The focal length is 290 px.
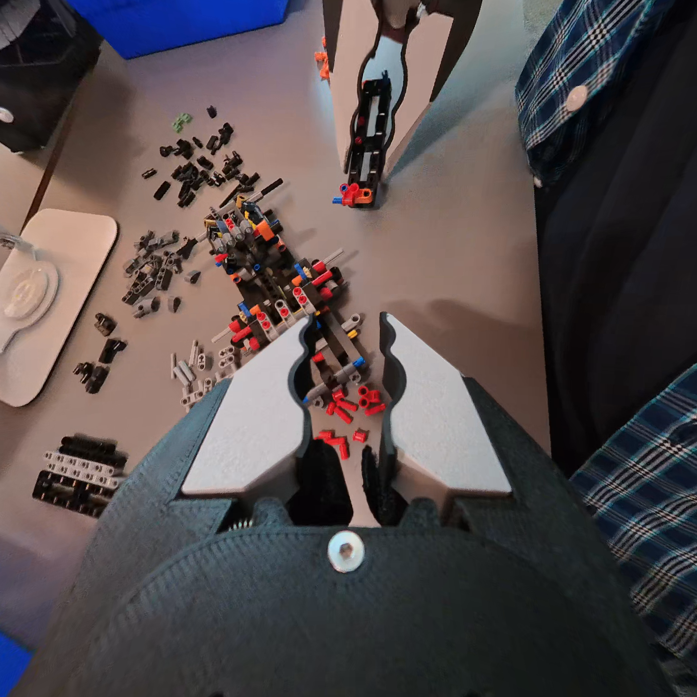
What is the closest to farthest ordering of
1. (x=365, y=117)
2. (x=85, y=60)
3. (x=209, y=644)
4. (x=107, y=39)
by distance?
(x=209, y=644) < (x=365, y=117) < (x=107, y=39) < (x=85, y=60)

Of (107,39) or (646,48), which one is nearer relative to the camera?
(646,48)

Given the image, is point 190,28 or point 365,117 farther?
point 190,28

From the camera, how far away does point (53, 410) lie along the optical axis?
29.0 centimetres

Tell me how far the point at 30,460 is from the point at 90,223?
263 mm

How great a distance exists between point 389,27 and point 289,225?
0.515 feet

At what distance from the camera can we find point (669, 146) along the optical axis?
0.12m

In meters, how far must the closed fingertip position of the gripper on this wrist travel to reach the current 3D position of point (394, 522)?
0.13

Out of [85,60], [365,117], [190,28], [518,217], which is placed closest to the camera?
[518,217]

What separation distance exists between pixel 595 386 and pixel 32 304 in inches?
20.19

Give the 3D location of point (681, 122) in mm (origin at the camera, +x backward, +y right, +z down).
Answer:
(-120, 136, -93)

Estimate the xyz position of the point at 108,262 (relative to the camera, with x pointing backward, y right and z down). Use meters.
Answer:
(-0.326, -0.268, -0.096)

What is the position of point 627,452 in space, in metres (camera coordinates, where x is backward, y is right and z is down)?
(-0.132, 0.126, 0.047)

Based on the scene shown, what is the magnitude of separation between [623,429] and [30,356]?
50.0cm

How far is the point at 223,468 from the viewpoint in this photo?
0.07 m

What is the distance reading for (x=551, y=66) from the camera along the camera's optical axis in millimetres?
173

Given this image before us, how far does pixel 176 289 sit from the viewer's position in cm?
29.0

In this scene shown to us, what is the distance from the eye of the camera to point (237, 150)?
318 millimetres

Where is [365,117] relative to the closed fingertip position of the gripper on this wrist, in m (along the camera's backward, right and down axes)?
(-0.091, 0.014, -0.177)

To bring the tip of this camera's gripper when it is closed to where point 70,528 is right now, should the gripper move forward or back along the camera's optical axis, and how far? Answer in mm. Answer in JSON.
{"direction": "forward", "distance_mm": 99}

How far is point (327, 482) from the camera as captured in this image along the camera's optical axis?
7.85 inches

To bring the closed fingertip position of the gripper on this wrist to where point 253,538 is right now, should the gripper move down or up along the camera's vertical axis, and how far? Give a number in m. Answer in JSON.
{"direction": "down", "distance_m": 0.048}

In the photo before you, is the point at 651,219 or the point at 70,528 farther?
the point at 70,528

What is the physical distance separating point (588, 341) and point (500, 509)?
0.486 feet

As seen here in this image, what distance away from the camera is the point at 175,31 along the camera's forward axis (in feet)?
1.25

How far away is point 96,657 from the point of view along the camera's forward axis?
0.127 ft

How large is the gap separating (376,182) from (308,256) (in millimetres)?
82
